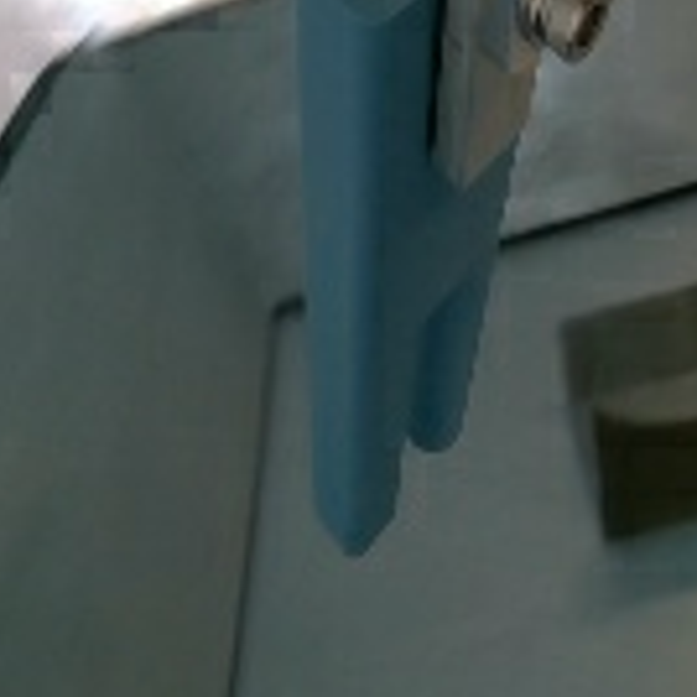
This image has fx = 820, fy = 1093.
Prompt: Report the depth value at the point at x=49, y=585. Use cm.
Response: ~41.5 cm

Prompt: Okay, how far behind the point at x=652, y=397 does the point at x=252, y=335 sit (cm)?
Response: ~13.0 cm

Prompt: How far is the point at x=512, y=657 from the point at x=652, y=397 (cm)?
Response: ~15.4 cm

